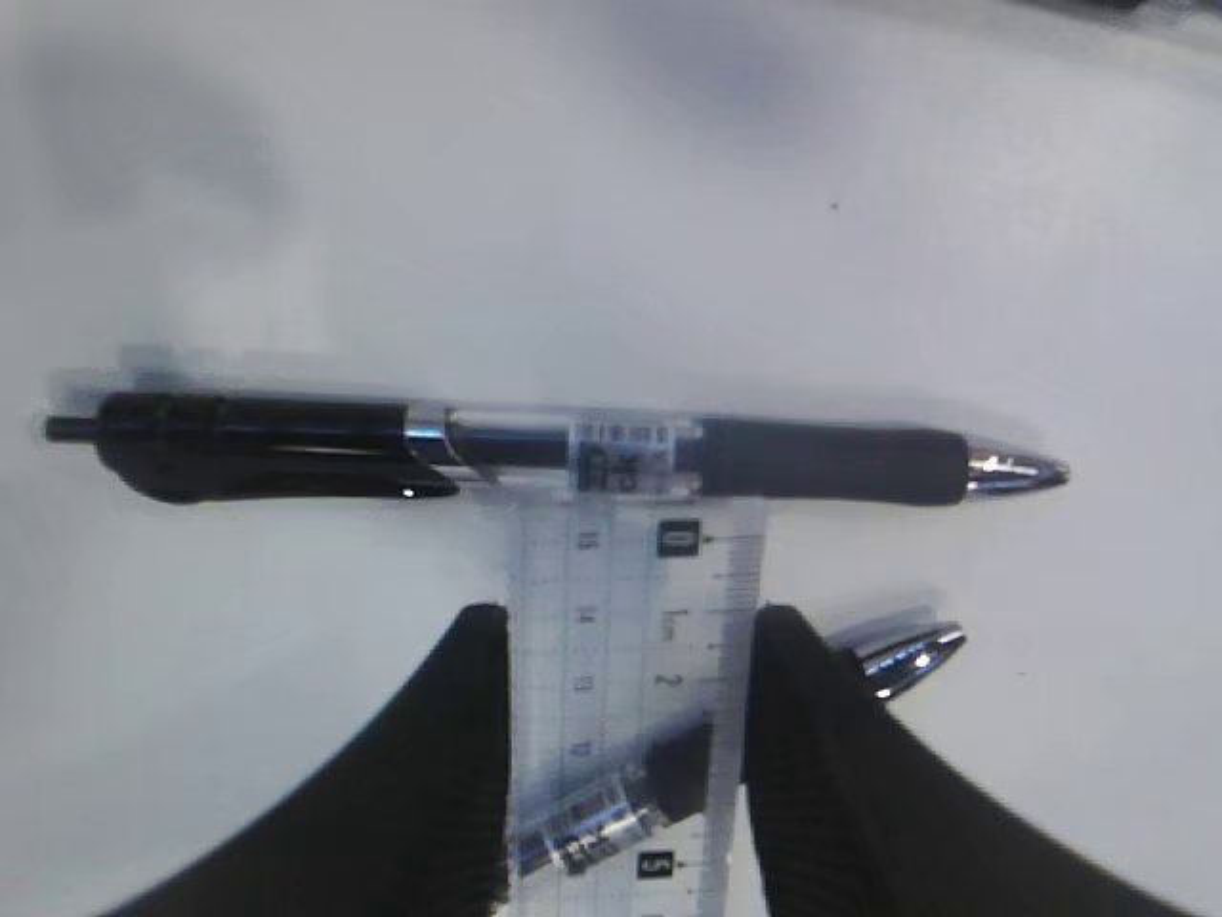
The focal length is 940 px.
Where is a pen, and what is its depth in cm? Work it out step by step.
Pixel: (180, 447)
Edges: (93, 446), (1069, 477)
Apparent size = √((1069 - 93)² + (477 - 446)²) = 976 px
Real size ≈ 14.0 cm
Depth = focal length · real size / apparent size = 940 · 14.0 / 976 = 13.5 cm
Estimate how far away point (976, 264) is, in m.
0.135
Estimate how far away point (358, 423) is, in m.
0.133
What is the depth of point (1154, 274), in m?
0.136
